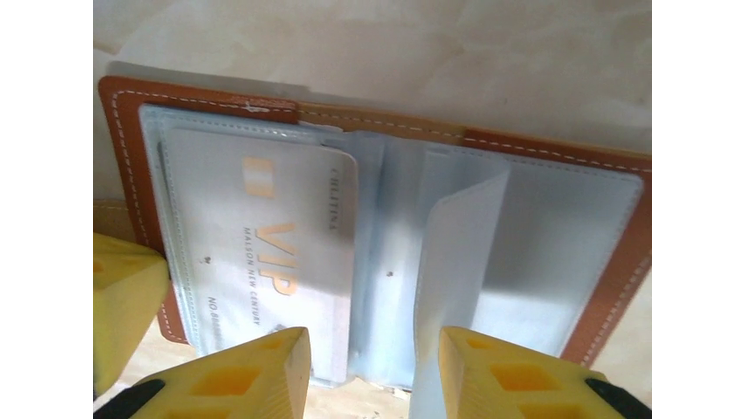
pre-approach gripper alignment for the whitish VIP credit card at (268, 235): Left by 32 millimeters; up by 22 millimeters
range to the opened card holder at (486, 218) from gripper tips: 47 millimeters
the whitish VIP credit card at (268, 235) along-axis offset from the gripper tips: 21 millimeters
